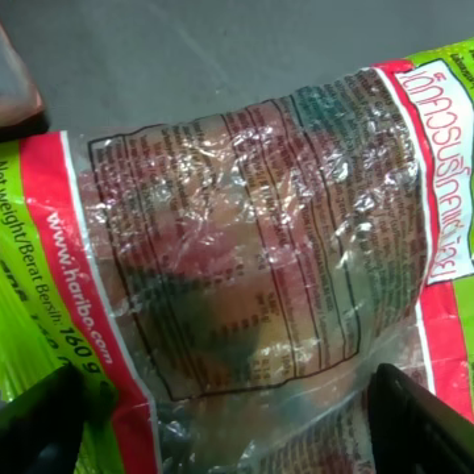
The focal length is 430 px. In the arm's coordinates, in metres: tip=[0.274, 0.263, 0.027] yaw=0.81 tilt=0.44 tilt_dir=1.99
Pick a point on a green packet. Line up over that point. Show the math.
Green packet: at (231, 256)
Where the gripper would land: (223, 389)
Error right in the image ≈ -0.001 m
Error up in the image ≈ 0.030 m
Image right, in the arm's axes = (cos(yaw), sin(yaw)) = (cos(0.81), sin(0.81)) = (0.689, 0.724)
Image up, in the arm's axes = (-sin(yaw), cos(yaw)) = (-0.724, 0.689)
Move = error right × image right + error up × image up = -0.001 × (0.689, 0.724) + 0.030 × (-0.724, 0.689) = (-0.022, 0.020) m
Goal = tip + move = (0.274, 0.263) + (-0.022, 0.020) = (0.252, 0.283) m
Length of the move = √((-0.022)² + 0.020²) = 0.030 m
Lined up to begin with (within 0.02 m)? 0.030 ≥ 0.02, so no
